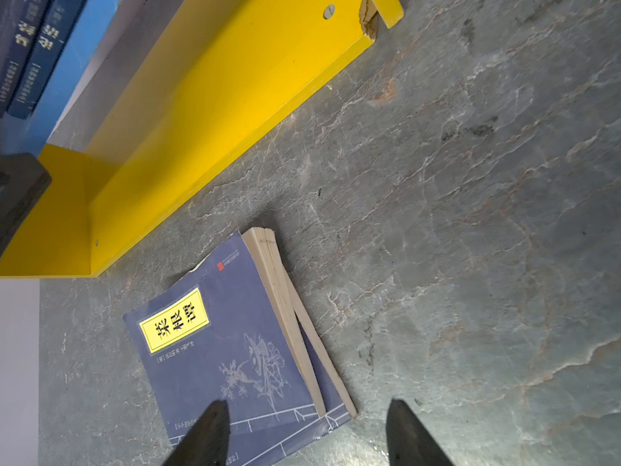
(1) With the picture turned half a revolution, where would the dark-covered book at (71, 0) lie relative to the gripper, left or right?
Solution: right
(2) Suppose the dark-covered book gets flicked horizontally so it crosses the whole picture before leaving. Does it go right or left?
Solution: right
